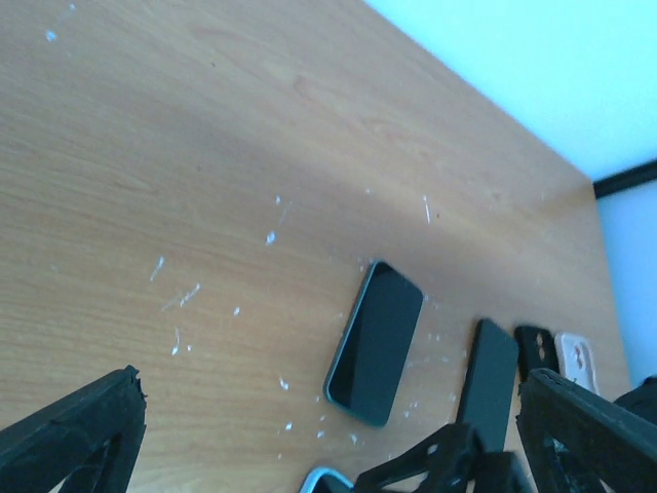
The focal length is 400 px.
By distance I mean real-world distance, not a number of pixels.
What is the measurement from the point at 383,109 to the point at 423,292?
0.741 feet

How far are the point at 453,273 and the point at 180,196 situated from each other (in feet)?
1.05

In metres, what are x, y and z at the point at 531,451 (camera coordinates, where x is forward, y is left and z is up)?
(0.088, -0.046, -0.045)

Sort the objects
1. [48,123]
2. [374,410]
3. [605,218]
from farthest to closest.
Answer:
1. [605,218]
2. [374,410]
3. [48,123]

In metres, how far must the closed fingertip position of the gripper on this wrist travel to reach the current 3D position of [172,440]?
0.22

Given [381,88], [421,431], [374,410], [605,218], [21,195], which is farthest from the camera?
[605,218]

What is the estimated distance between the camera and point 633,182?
79.3 cm

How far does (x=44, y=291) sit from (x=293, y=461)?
0.21 metres

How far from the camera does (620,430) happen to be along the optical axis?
0.206 feet

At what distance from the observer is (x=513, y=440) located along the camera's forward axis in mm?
454

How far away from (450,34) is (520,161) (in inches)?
9.29

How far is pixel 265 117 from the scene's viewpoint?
0.38 meters

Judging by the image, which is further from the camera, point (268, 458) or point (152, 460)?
point (268, 458)

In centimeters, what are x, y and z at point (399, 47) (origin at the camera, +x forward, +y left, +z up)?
(54.8, -10.2, 27.4)

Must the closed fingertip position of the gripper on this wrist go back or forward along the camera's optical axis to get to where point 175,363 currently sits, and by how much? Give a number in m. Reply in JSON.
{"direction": "forward", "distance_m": 0.181}

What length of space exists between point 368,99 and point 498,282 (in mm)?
288

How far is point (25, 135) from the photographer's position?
0.864 ft

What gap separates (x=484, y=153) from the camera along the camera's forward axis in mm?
598

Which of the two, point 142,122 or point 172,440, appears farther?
point 142,122

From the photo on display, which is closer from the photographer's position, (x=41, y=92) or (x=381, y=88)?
(x=41, y=92)

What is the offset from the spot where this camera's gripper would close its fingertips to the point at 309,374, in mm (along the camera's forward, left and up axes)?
(237, 14, -70)

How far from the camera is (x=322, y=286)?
14.39 inches

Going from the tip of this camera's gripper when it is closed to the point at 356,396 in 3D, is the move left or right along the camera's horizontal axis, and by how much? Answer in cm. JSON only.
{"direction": "right", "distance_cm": 2.6}

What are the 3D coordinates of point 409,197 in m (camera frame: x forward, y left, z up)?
(0.469, -0.098, 0.058)

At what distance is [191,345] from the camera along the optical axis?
0.937 feet

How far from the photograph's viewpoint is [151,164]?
30.6cm

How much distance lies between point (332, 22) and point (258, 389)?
42.2 centimetres
